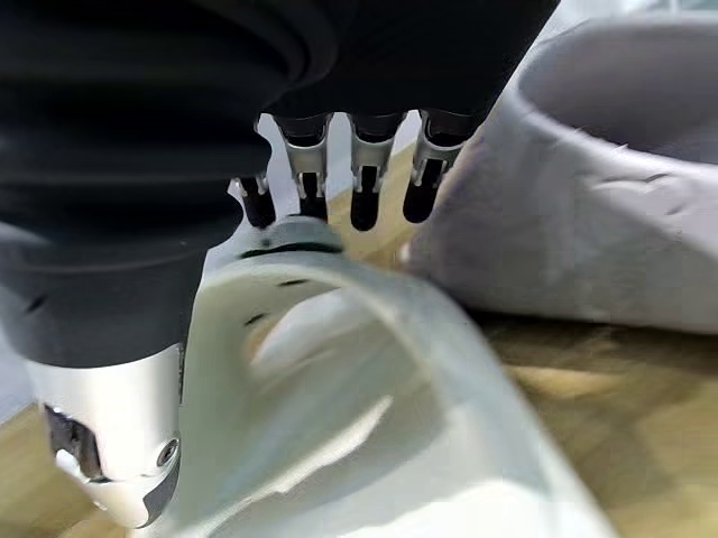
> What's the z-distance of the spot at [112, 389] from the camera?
0.070 m
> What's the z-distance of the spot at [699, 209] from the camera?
0.129 m
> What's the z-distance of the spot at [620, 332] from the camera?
0.187 m
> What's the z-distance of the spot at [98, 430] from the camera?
0.073 m
